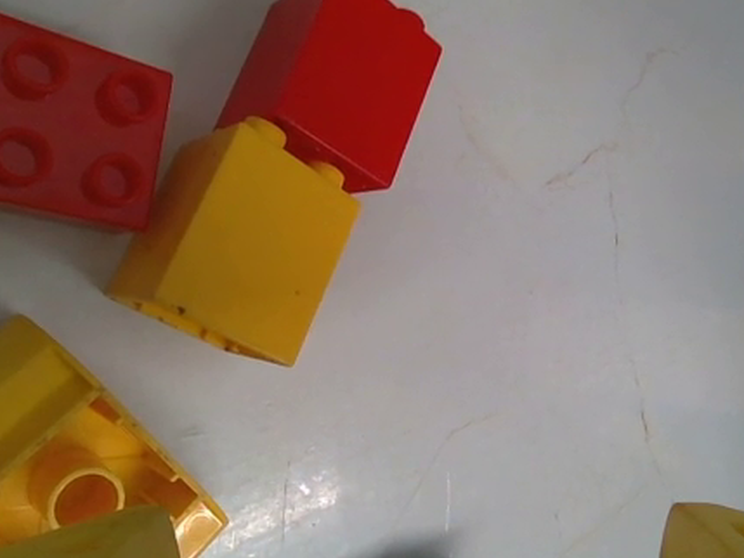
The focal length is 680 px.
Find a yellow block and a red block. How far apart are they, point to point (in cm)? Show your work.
Yellow block: pixel (241, 240), depth ≈ 13.0 cm
Red block: pixel (339, 70), depth ≈ 14.3 cm
Offset in the image plane ≈ 4.0 cm
Depth offset = 14.3 - 13.0 = 1.3 cm
Total distance = √(offset in the image plane² + depth offset²) = √(4.0² + 1.3²) = 4.2 cm
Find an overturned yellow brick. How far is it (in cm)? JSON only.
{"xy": [26, 453], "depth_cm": 11.5}
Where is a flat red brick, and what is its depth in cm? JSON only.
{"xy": [9, 99], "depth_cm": 11.6}
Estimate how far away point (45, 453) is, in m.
0.132
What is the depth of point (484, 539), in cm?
21.8
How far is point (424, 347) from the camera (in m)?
0.200
